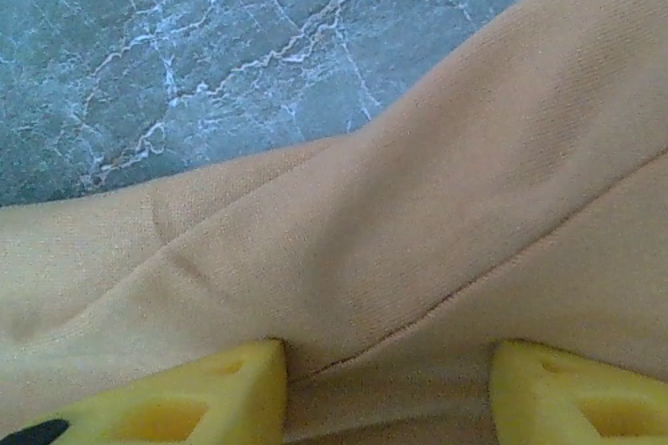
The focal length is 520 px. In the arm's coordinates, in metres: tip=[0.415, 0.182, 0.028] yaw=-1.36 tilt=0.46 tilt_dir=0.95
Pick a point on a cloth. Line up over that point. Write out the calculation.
Cloth: pixel (587, 185)
Where the gripper would land: (391, 363)
Offset right in the picture ≈ 0.032 m
Offset up in the picture ≈ 0.034 m
Picture right, in the arm's axes = (cos(yaw), sin(yaw)) = (cos(-1.36), sin(-1.36)) = (0.209, -0.978)
Picture up, in the arm's axes = (-sin(yaw), cos(yaw)) = (0.978, 0.209)
Move = offset right × picture right + offset up × picture up = 0.032 × (0.209, -0.978) + 0.034 × (0.978, 0.209) = (0.040, -0.024) m
Goal = tip + move = (0.415, 0.182) + (0.040, -0.024) = (0.455, 0.158) m
Length of the move = √(0.040² + (-0.024)²) = 0.047 m
Lined up to begin with (within 0.02 m)? 0.047 ≥ 0.02, so no
